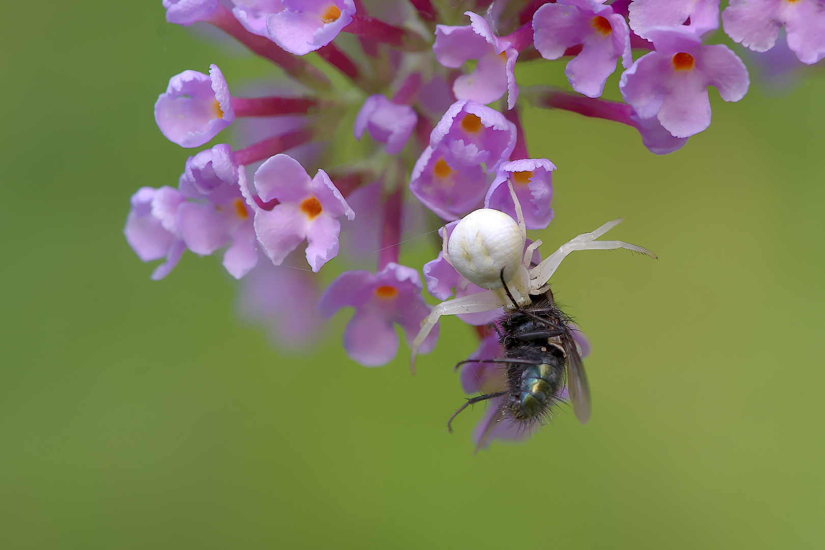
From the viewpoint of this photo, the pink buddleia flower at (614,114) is 2.6 inches away.
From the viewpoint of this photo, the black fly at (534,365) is 2.6 inches away.
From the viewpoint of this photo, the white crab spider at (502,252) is 2.4 inches away.
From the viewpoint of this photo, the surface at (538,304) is 2.7 inches away.
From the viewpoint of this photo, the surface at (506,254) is 2.4 inches away.
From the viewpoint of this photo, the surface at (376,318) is 2.8 inches away.
